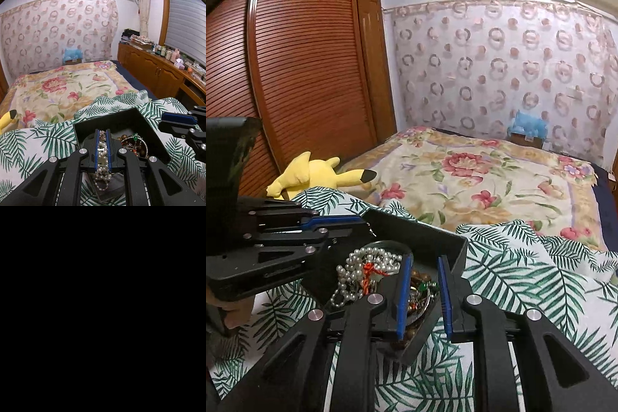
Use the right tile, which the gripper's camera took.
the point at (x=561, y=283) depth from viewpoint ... 168 mm
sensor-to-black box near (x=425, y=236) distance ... 206 mm
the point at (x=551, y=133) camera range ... 1392 mm
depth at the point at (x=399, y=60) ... 1740 mm
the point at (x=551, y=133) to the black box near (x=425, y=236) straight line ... 1887 mm
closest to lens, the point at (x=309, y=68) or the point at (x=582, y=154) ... The point at (x=309, y=68)
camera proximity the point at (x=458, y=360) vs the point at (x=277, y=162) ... The point at (x=458, y=360)
